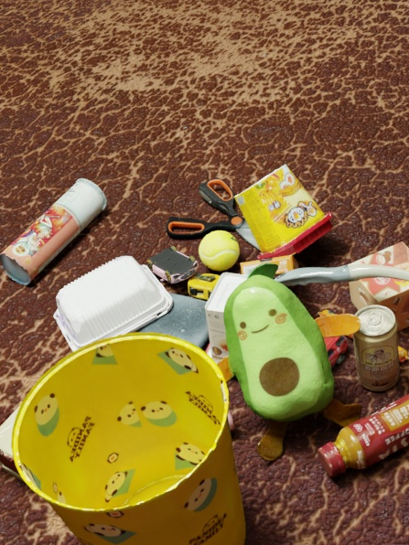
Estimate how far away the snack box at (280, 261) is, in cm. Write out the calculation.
Opposite edges: (240, 271), (297, 263)
Real size ≈ 8.6 cm
Apparent size = √((297 − 240)² + (271 − 263)²) = 58 px
Focal length ≈ 840 px
Depth = focal length × real size / apparent size = 840 × 8.6 / 58 = 124.6 cm
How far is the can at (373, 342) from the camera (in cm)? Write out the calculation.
Opposite edges: (373, 304), (379, 391)
Real size ≈ 11.7 cm
Apparent size = √((379 − 373)² + (391 − 304)²) = 87 px
Depth = focal length × real size / apparent size = 840 × 11.7 / 87 = 113.0 cm
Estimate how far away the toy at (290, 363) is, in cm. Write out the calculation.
Opposite edges: (270, 263), (270, 461)
Real size ≈ 25.5 cm
Apparent size = 461 − 263 = 198 px
Depth = focal length × real size / apparent size = 840 × 25.5 / 198 = 108.2 cm
